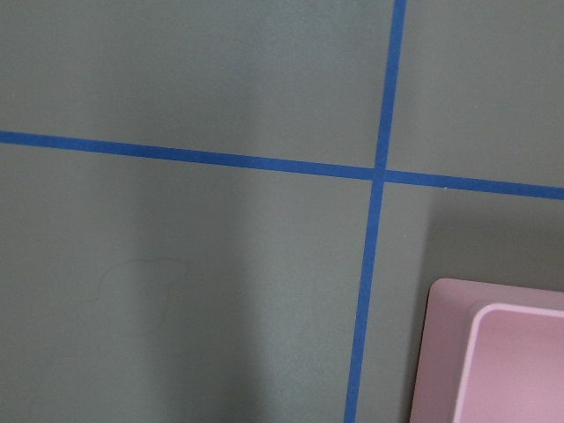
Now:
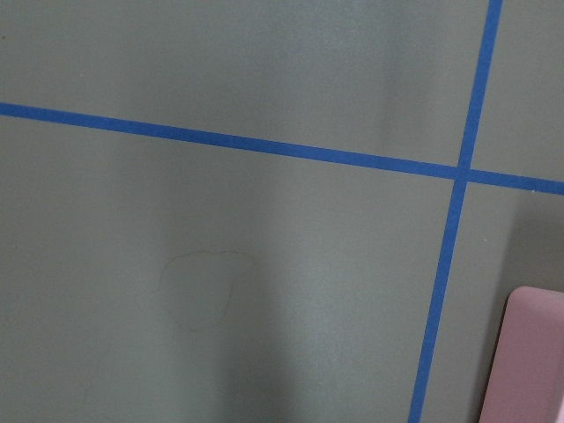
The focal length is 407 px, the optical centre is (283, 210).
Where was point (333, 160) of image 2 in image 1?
[258, 167]
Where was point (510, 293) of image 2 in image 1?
[431, 286]
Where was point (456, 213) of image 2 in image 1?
[376, 212]
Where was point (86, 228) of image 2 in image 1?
[24, 244]
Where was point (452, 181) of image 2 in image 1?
[370, 181]
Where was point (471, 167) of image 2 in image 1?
[387, 168]
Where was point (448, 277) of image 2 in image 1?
[372, 272]
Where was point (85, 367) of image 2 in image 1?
[29, 381]
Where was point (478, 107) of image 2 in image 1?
[389, 111]
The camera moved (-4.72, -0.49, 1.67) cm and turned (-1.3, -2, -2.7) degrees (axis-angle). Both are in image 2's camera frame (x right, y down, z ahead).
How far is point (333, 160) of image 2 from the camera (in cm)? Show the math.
In image 1: (258, 167)
Lens distortion: small
Corrected for the turn = (258, 167) rotated by (1.3, 2, 2.7) degrees = (274, 157)
Disparity in x = 274 - 333 = -59 px
Pixels from centre = 274 - 283 = -9 px
Depth = (focal length * move right - pixels from centre * move ahead) / disparity = (407 * (-4.72) - (-9) * 1.67) / (-59) = (-1921.04 - (-15.03)) / (-59) = -1906.01 / (-59) = 32.3 cm
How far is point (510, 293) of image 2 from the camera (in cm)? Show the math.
In image 1: (431, 286)
Lens distortion: small
Corrected for the turn = (431, 286) rotated by (1.3, 2, 2.7) degrees = (443, 285)
Disparity in x = 443 - 510 = -67 px
Pixels from centre = 443 - 283 = 160 px
Depth = (focal length * move right - pixels from centre * move ahead) / disparity = (407 * (-4.72) - 160 * 1.67) / (-67) = (-1921.04 - 267.2) / (-67) = -2188.24 / (-67) = 32.7 cm
